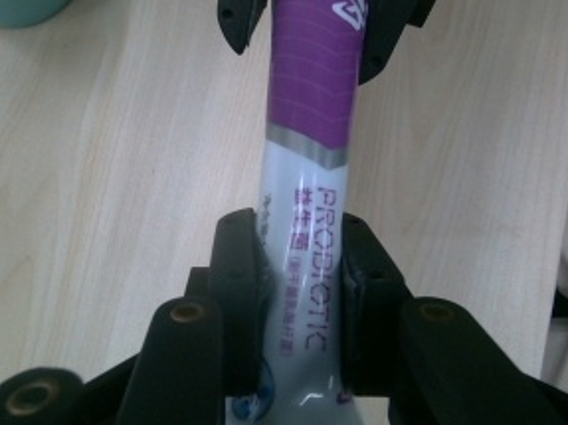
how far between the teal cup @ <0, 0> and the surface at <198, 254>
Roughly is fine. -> about 6 inches
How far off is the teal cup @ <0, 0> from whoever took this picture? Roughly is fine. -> about 7 inches
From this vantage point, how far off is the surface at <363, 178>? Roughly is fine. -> about 8 inches
